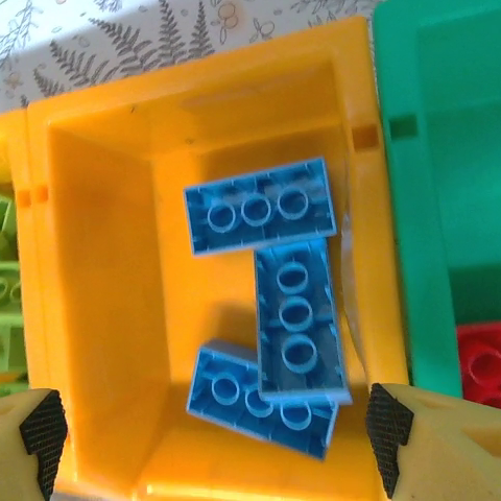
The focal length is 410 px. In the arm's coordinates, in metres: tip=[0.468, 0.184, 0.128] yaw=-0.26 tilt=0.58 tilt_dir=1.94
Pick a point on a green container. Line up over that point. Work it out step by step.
Green container: at (459, 62)
Going straight down, the gripper lands at: (280, 343)
Error right in the image ≈ 0.062 m
Error up in the image ≈ 0.093 m
Image right, in the arm's axes = (cos(yaw), sin(yaw)) = (cos(-0.26), sin(-0.26)) = (0.966, -0.257)
Image up, in the arm's axes = (-sin(yaw), cos(yaw)) = (0.257, 0.966)
Move = error right × image right + error up × image up = 0.062 × (0.966, -0.257) + 0.093 × (0.257, 0.966) = (0.084, 0.074) m
New position = tip + move = (0.468, 0.184) + (0.084, 0.074) = (0.552, 0.258) m
Length of the move = √(0.084² + 0.074²) = 0.112 m
Lined up before the move (within 0.02 m)? 0.112 ≥ 0.02, so no
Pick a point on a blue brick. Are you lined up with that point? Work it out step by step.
Blue brick: at (276, 206)
Going straight down, the gripper lands at: (280, 343)
Error right in the image ≈ -0.003 m
Error up in the image ≈ 0.056 m
Image right, in the arm's axes = (cos(yaw), sin(yaw)) = (cos(-0.26), sin(-0.26)) = (0.966, -0.257)
Image up, in the arm's axes = (-sin(yaw), cos(yaw)) = (0.257, 0.966)
Move = error right × image right + error up × image up = -0.003 × (0.966, -0.257) + 0.056 × (0.257, 0.966) = (0.011, 0.055) m
New position = tip + move = (0.468, 0.184) + (0.011, 0.055) = (0.479, 0.239) m
Length of the move = √(0.011² + 0.055²) = 0.056 m
Lined up (within 0.02 m)? 0.056 ≥ 0.02, so no
